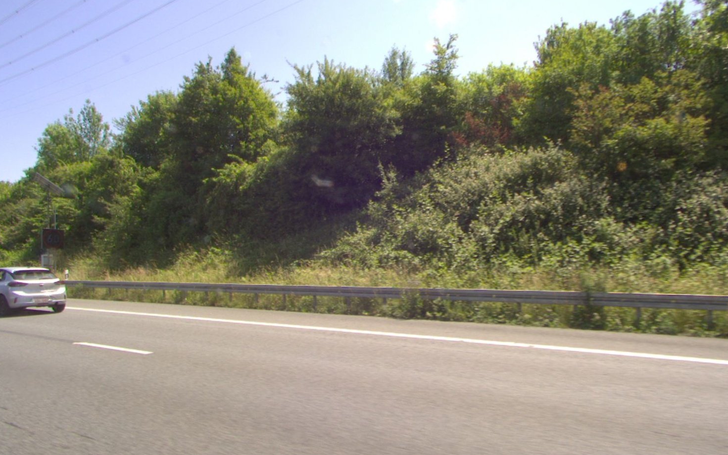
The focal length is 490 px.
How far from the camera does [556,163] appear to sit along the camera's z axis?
18240 millimetres

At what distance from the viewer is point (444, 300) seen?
13146 mm

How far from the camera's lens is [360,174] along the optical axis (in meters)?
23.6

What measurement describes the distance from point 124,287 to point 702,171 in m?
22.9

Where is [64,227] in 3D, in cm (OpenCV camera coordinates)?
(-2056, 6, 3359)

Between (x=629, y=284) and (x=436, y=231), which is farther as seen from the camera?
(x=436, y=231)

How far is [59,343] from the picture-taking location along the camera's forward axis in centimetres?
912

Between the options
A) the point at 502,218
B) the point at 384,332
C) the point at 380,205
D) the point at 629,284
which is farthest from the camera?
the point at 380,205

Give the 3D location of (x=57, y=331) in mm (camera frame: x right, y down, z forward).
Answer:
(-6905, 2258, 10874)

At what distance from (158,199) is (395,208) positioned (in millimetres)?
15061

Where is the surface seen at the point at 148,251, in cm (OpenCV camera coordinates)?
(-1229, 132, 2773)

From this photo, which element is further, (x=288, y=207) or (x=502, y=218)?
(x=288, y=207)

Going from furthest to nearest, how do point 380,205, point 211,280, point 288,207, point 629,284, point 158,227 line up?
point 158,227, point 288,207, point 380,205, point 211,280, point 629,284

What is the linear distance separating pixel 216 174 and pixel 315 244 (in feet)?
31.3

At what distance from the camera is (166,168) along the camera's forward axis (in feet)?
109

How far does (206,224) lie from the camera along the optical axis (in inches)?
1097

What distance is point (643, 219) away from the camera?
14812mm

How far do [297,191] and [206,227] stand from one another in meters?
6.54

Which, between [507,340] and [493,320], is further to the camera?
[493,320]

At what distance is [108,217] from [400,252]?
2480cm

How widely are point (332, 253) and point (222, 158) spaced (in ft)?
42.4

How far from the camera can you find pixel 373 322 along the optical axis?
1238 centimetres

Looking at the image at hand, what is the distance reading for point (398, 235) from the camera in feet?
63.4
